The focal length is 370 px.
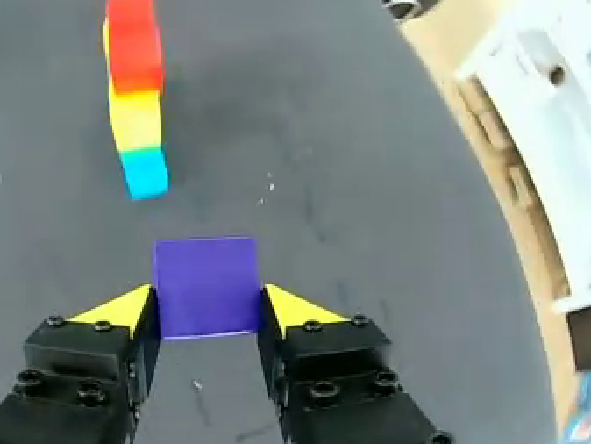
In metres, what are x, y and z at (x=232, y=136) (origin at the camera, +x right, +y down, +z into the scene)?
(-0.053, -0.073, 0.305)

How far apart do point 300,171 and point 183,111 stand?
0.375 feet

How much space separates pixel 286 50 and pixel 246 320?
0.315m

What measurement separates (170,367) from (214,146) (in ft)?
0.591

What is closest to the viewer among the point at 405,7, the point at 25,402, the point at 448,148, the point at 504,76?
the point at 25,402

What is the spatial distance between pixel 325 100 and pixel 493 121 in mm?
1425

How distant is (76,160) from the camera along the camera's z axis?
263mm

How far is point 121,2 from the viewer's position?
0.594 feet

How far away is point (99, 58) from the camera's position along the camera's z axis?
0.294 m

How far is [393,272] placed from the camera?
1.003ft

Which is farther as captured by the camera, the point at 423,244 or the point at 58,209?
the point at 423,244

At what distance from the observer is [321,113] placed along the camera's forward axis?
1.101 ft

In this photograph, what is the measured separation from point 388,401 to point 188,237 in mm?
229

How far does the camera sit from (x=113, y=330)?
80mm

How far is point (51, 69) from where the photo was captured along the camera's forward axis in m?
0.277

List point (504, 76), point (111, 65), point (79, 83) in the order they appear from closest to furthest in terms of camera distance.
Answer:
point (111, 65) → point (79, 83) → point (504, 76)

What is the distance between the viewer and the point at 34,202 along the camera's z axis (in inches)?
9.56

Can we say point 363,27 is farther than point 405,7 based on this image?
No

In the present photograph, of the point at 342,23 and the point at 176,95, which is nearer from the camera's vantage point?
the point at 176,95

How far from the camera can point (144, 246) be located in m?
0.260

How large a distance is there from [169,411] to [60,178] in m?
0.202

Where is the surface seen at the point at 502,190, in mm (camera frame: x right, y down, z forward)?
(877, -90, 1385)

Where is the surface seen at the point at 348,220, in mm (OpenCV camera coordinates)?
(44, -1, 309)
